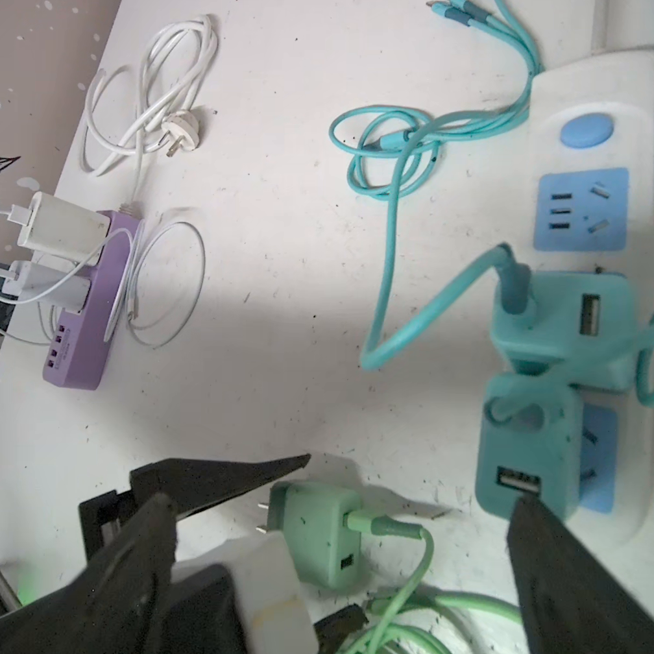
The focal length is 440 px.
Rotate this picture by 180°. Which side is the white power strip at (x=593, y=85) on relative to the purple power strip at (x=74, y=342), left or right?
left
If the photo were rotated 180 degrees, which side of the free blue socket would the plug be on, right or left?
right
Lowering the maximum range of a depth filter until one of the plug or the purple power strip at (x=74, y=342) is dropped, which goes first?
the purple power strip
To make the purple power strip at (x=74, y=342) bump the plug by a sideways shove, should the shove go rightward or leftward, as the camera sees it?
rightward
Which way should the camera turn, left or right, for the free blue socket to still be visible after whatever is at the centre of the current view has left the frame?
right
